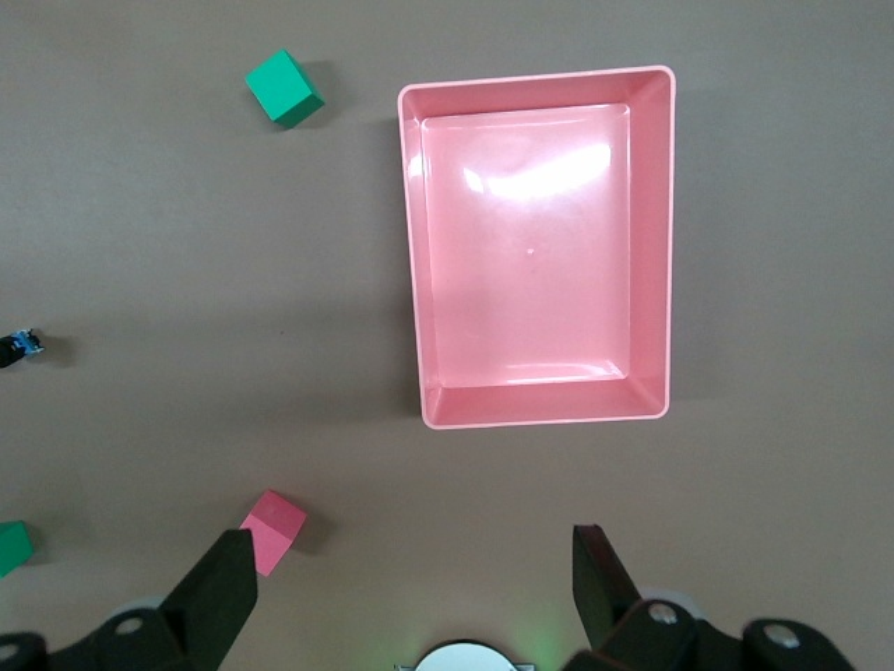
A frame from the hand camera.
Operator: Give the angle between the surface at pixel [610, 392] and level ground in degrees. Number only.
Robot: 85
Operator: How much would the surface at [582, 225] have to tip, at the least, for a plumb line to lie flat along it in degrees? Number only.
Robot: 89
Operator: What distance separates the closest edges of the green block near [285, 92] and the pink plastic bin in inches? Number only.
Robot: 3.5
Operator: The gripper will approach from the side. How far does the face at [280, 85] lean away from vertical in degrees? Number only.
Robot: 88
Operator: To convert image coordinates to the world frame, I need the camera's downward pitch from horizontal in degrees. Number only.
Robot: 77
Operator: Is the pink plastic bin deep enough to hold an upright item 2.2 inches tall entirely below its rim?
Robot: Yep.
